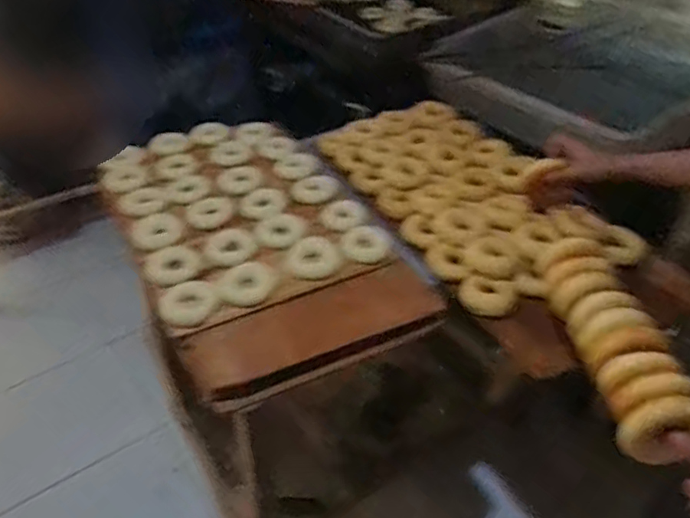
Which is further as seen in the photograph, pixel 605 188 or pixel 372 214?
pixel 605 188

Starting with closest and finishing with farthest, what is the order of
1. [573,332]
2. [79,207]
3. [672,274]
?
[573,332]
[672,274]
[79,207]

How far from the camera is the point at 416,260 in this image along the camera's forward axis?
1.096 meters

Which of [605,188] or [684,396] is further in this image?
[605,188]

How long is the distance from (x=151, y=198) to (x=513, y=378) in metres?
0.911

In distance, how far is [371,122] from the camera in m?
1.415

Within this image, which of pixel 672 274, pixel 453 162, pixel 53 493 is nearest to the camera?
pixel 672 274

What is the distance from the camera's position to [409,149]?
1355mm

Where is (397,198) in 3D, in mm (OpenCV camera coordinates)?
(104, -121, 1184)

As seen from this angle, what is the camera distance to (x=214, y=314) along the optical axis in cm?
93.1

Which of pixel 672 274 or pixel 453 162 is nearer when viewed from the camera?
pixel 672 274

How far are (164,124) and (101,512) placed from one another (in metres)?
1.185

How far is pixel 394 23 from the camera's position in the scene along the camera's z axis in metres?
2.170

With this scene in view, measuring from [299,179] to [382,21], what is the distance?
1.177 meters

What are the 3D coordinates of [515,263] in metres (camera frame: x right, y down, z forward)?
(0.289, 0.008, 1.027)

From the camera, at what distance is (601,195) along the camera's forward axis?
50.98 inches

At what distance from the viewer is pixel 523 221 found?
1.136 metres

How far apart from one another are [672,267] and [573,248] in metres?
0.397

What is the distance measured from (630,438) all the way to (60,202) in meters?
1.993

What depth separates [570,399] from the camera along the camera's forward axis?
4.481 ft

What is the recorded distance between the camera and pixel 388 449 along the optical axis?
1427 mm

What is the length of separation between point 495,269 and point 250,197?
19.11 inches

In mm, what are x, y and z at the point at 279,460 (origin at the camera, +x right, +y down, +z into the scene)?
(-145, 447, 1312)
